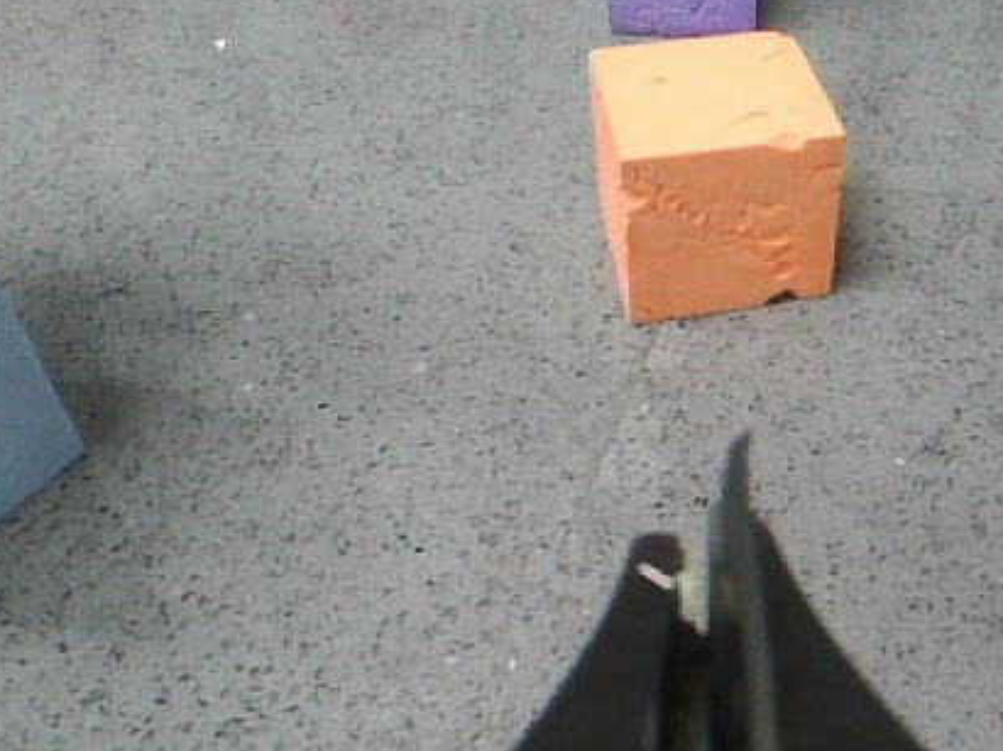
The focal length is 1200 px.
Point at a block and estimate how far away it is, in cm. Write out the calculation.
Position in the image: (720, 130)
Edges: (708, 36), (737, 306)
Size in pixels = sqrt((737 - 708)**2 + (306 - 36)**2) = 272 px
Physical size ~ 8.1 cm
Distance from the camera = focal length * physical size / size in pixels = 1200 * 8.1 / 272 = 35.7 cm
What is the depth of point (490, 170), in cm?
41.7
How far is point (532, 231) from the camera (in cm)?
39.1
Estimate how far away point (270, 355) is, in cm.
35.0
